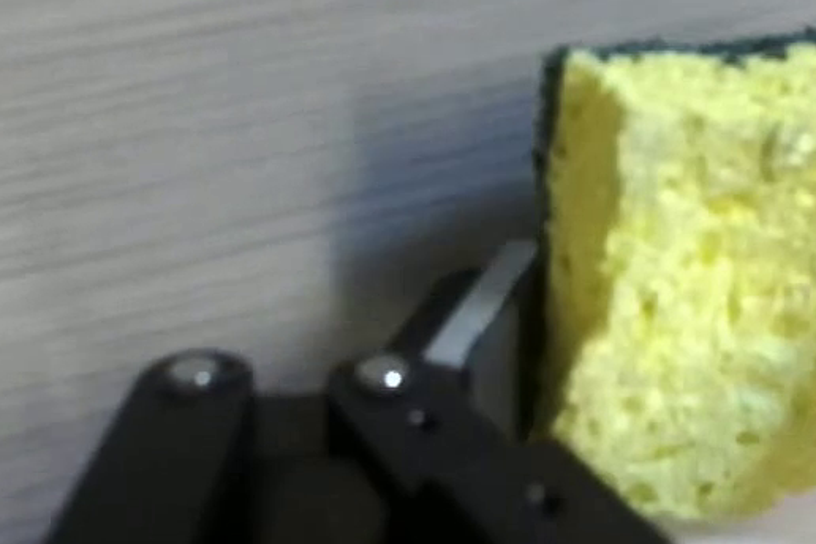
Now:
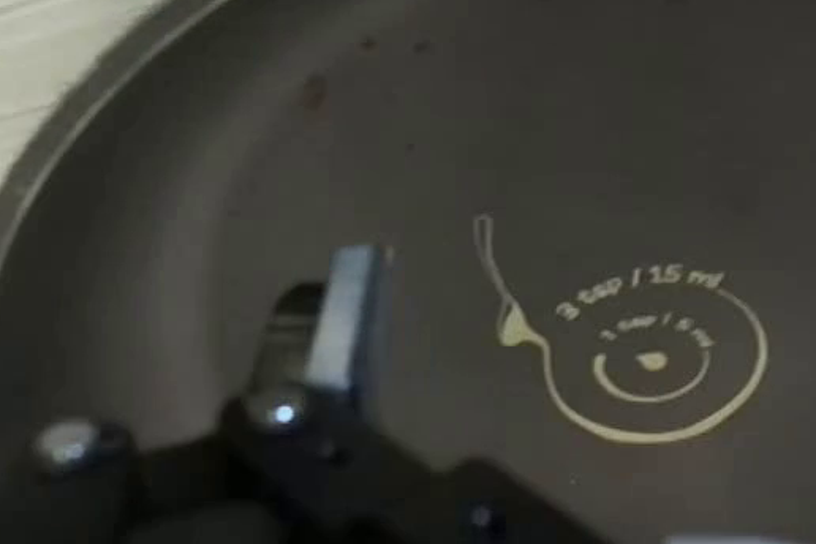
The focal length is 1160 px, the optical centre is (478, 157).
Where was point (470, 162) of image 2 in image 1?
out of view
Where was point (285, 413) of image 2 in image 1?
on the gripper
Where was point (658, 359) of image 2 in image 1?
out of view
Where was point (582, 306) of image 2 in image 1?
out of view
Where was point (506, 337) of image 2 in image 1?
out of view
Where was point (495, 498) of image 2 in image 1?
on the gripper
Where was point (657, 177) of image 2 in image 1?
out of view
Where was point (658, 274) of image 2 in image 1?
out of view
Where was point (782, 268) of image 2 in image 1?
out of view
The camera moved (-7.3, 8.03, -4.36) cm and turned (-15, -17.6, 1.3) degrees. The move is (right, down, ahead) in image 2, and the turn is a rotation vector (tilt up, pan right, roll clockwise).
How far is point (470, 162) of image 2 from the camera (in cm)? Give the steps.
Match in image 1: out of view, so can't triangulate
Depth ≈ 26.8 cm
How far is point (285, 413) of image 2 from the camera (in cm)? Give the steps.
Match in image 1: it moves with the camera, so can't triangulate
Depth ≈ 11.4 cm
